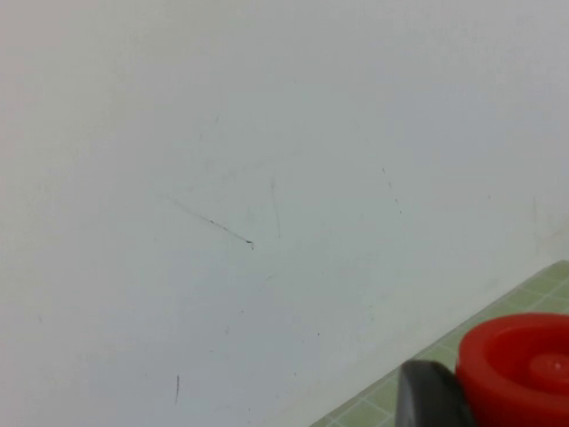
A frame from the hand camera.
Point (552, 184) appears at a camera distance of 97.5 cm.
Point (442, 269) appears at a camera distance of 86.5 cm.
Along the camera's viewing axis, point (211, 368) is 66.1 cm out.
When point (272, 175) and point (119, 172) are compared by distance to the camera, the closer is point (119, 172).
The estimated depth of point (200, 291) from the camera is 63.5 cm.
